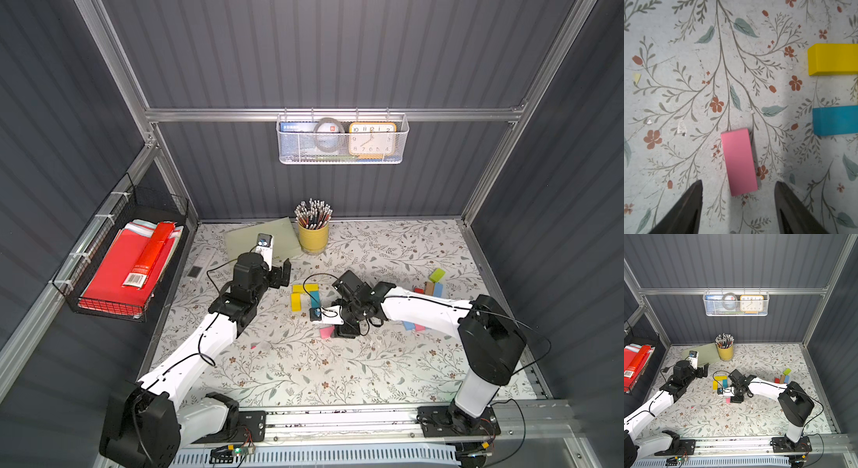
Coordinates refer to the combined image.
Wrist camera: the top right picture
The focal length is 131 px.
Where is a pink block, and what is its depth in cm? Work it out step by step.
Position in the image: (739, 162)
Edges: (725, 164), (753, 159)
Apparent size = √((753 - 725)² + (164 - 159)²) = 28 px
Real size ≈ 2.8 cm
Depth = focal length · real size / apparent size = 131 · 2.8 / 28 = 13.1 cm
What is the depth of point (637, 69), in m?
0.137
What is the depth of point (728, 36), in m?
0.148
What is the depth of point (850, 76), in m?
0.165
